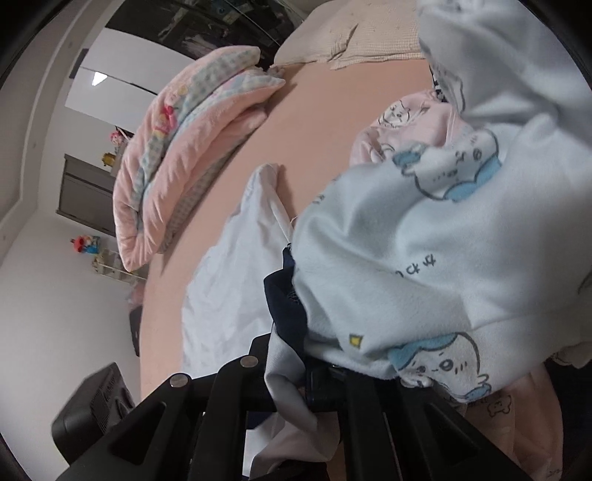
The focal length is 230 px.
closer to camera (the point at (387, 199) vs the point at (369, 151)) ... The point at (387, 199).
nearer the camera, the point at (268, 172) or the point at (480, 328) ... The point at (480, 328).
the point at (111, 178) z distance from camera ... 190.7 centimetres.
lens-to-point at (355, 249) distance ... 7.4 centimetres.
straight-line distance the point at (171, 222) to the point at (111, 178) ... 209.9 centimetres.
true distance the point at (268, 172) to the point at (387, 199) ... 32.0 centimetres.
